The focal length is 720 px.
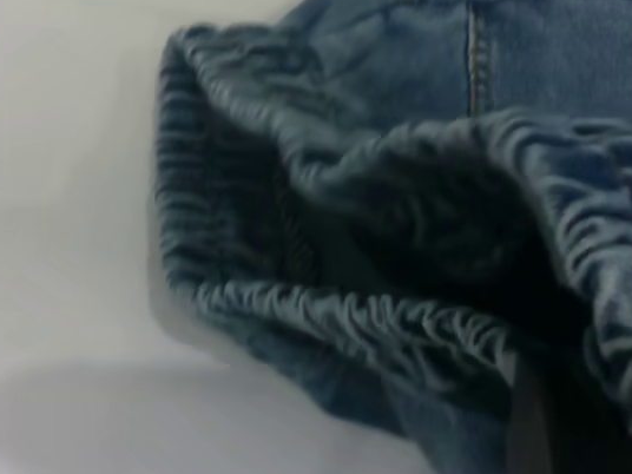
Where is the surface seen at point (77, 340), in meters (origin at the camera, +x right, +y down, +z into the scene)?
(-0.074, 0.032, 0.224)

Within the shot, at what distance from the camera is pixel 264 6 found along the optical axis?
27.6cm

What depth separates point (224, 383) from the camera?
231mm

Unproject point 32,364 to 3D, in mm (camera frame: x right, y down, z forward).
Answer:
(-85, 39, 219)

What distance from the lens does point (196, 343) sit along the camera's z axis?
0.233m

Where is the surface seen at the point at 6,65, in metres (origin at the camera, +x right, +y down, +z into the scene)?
(-0.104, -0.058, 0.245)

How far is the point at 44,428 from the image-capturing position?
0.215 meters

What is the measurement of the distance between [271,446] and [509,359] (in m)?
0.119

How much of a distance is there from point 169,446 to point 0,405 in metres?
0.051

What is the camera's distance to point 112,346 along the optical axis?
0.226 meters

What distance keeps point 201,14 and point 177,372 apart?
131mm

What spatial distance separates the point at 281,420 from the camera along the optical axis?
0.762 ft

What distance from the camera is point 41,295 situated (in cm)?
22.5

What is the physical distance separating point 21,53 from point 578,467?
0.225m

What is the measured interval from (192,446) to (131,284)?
55mm

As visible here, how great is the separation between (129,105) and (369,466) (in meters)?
0.147

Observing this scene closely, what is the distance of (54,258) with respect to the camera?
230 mm

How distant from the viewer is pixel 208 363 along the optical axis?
232 mm
